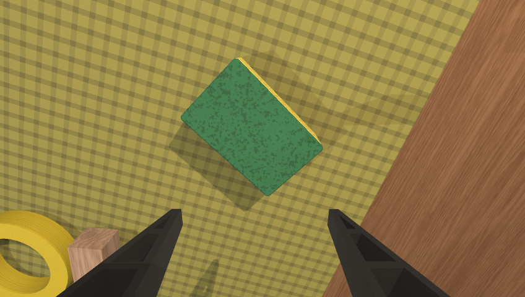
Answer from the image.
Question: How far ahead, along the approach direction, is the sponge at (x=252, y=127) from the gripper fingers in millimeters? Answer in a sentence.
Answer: Projected onto the approach axis, the distance from the fingertips to the sponge at (x=252, y=127) comes to 98 millimeters.

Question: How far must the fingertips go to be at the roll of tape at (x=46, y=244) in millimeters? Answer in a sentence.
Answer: The roll of tape is located 274 millimeters from the end effector's fingertips.

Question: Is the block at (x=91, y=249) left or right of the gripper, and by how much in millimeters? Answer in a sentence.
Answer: The sideways correction needed to align the end effector with the block at (x=91, y=249) is 166 millimeters left.

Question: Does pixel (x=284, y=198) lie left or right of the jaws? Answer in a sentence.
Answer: In this image, pixel (x=284, y=198) sits on the gripper's right.

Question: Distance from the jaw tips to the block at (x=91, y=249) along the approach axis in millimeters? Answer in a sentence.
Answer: To be level with the block at (x=91, y=249), the gripper must still advance 109 millimeters.

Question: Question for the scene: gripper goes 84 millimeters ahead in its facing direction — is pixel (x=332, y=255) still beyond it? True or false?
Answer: True.

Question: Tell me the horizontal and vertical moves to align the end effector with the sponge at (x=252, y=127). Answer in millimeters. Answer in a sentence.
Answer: Pointing the fingers straight at the sponge at (x=252, y=127) calls for a shift of 3 millimeters left and 19 millimeters up.

